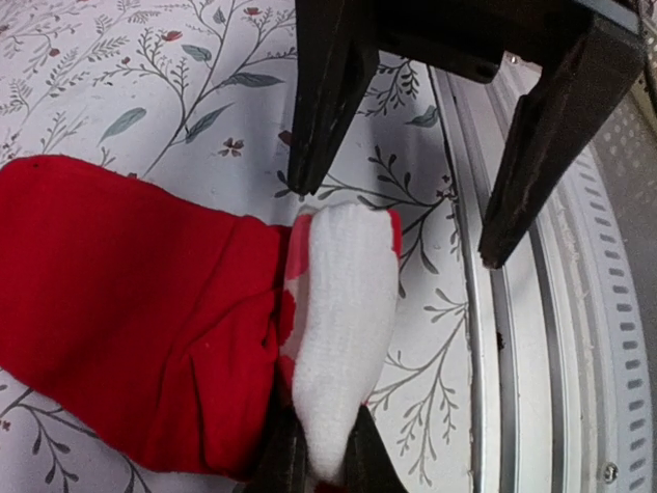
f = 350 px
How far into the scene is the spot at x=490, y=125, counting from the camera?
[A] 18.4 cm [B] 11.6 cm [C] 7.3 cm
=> [A] 18.4 cm
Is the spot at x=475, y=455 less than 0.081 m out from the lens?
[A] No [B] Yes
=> [A] No
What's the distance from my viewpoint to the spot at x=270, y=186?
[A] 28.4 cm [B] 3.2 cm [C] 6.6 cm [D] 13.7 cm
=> [D] 13.7 cm
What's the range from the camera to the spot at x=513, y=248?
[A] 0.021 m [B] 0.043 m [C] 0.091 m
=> [C] 0.091 m
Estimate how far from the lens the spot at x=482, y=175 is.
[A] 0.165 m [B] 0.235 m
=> [A] 0.165 m
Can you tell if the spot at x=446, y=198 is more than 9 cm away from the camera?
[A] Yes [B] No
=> [A] Yes
